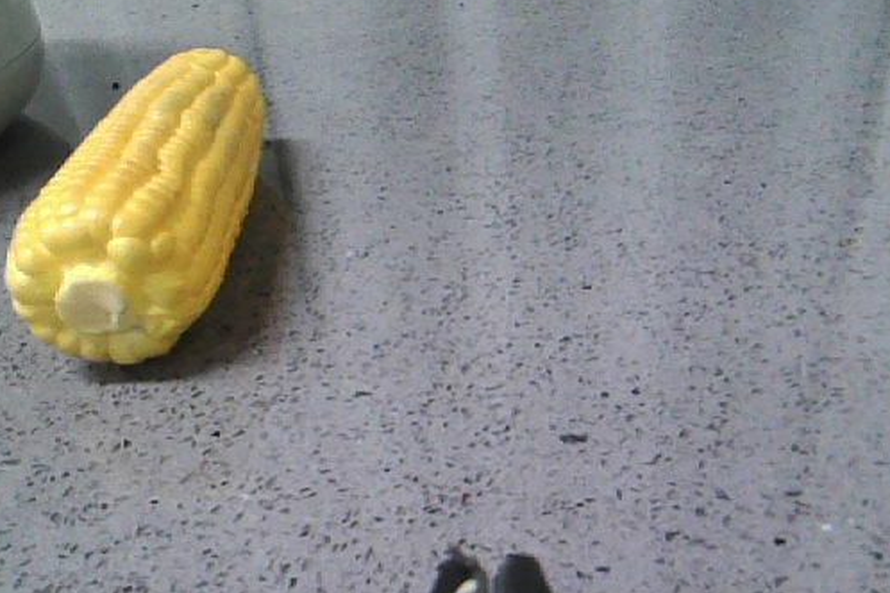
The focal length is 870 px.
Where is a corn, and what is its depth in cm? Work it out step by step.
Position in the image: (140, 206)
Edge pixels: (79, 147), (226, 272)
Span in pixels = sqrt((226 - 79)^2 + (272 - 147)^2) = 193 px
Physical span: about 5.0 cm
Distance = focal length * physical span / span in pixels = 870 * 5.0 / 193 = 22.5 cm
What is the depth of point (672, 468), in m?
0.19
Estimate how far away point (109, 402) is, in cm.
22.3
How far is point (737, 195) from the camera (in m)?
0.29
